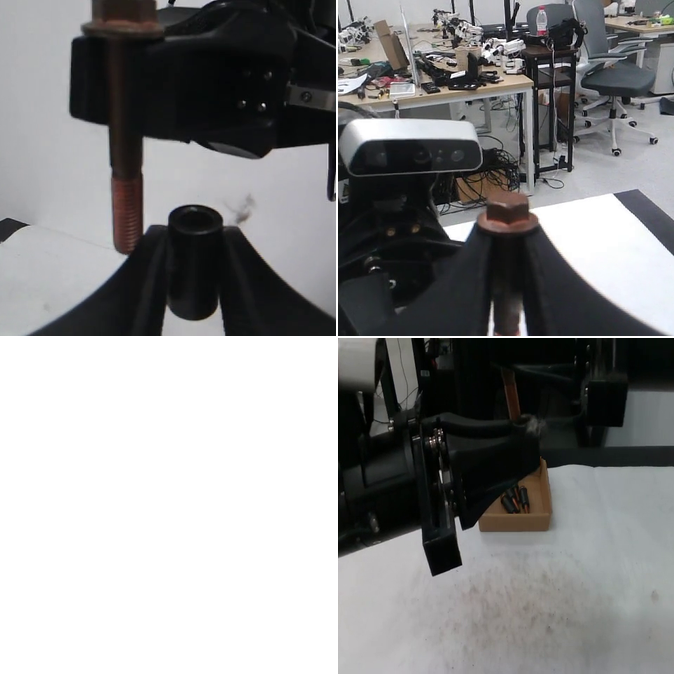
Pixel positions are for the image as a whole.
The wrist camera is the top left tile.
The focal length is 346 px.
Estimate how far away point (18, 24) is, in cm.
72.6
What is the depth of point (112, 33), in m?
0.08
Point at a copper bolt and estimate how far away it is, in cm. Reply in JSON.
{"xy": [126, 155], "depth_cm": 9.2}
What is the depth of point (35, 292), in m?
0.61
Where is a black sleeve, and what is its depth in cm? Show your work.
Position in the image: (195, 270)
Opposite edges: (195, 320), (196, 205)
Size in pixels = √((196 − 195)² + (320 − 205)²) = 115 px
Physical size ≈ 3.5 cm
Distance from the camera = focal length × physical size / size in pixels = 346 × 3.5 / 115 = 10.5 cm
